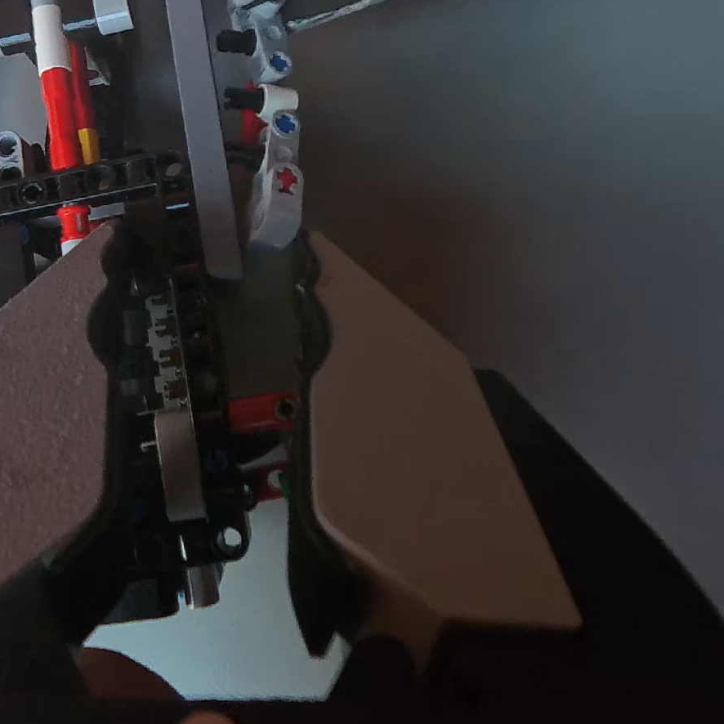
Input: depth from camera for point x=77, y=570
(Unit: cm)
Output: 6.7
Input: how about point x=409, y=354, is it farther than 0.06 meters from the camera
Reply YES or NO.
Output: YES
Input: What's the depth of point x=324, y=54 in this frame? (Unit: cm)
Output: 18.4
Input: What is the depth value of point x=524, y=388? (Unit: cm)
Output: 17.8
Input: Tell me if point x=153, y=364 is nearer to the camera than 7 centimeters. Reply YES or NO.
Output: NO
